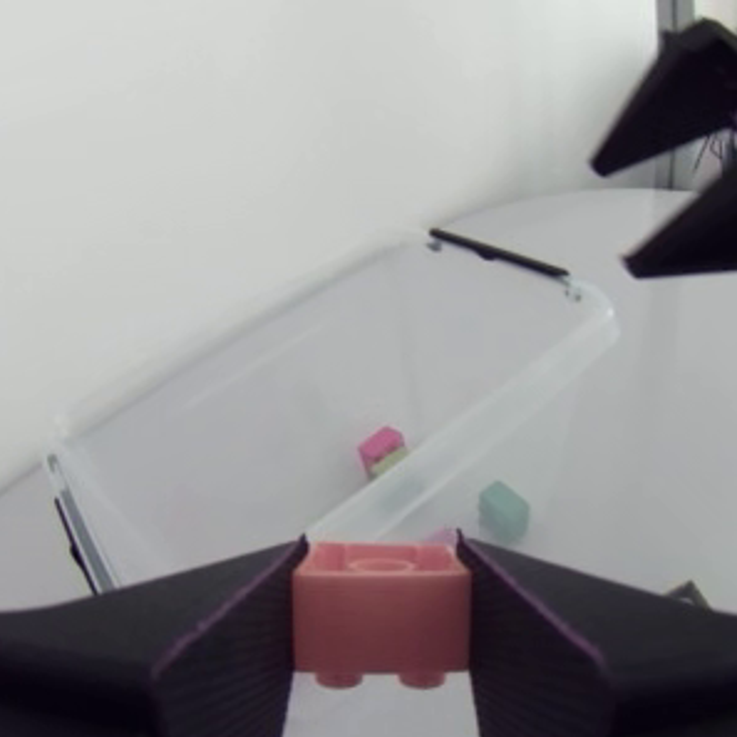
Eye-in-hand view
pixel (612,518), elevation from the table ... 0.000 meters
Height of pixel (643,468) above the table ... 0.000 meters
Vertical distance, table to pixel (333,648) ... 0.244 meters
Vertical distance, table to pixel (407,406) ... 0.034 meters
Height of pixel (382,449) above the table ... 0.033 meters
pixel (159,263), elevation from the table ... 0.125 meters
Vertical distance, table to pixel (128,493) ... 0.111 meters
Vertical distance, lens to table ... 0.333 meters
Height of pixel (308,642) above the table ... 0.246 meters
